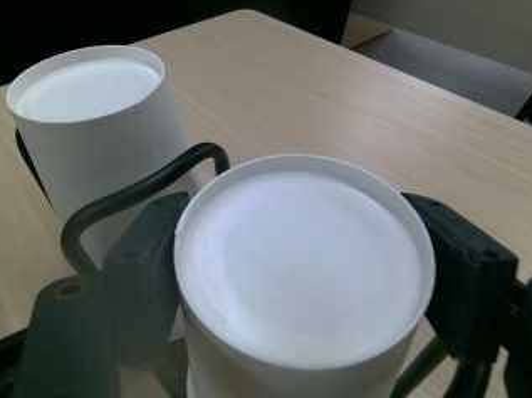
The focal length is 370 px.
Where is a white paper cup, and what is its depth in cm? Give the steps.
Position in the image: (304, 257)
Opposite edges: (177, 276), (433, 276)
Apparent span = 433 − 177 = 256 px
Physical span ≈ 5.1 cm
Depth = focal length × physical span / apparent span = 370 × 5.1 / 256 = 7.4 cm
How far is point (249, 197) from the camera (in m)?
0.091
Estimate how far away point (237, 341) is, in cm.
6.5
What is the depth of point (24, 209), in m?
0.292
